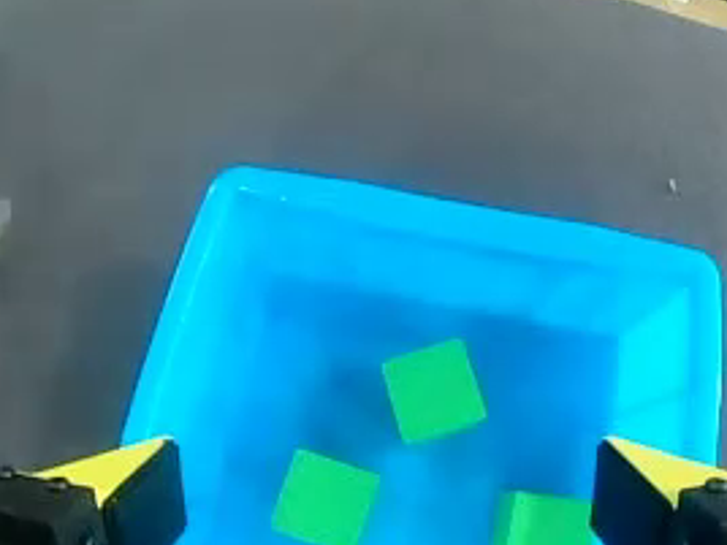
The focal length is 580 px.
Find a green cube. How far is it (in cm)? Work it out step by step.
Pixel: (435, 394)
Edge pixels: (421, 351), (447, 434)
Size in the image = √((447 − 421)² + (434 − 351)²) = 87 px
Actual size ≈ 2.9 cm
Depth = focal length × actual size / size in the image = 580 × 2.9 / 87 = 19.3 cm
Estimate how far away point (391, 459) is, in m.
0.206
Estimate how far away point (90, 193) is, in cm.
26.0
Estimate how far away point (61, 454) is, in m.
0.208
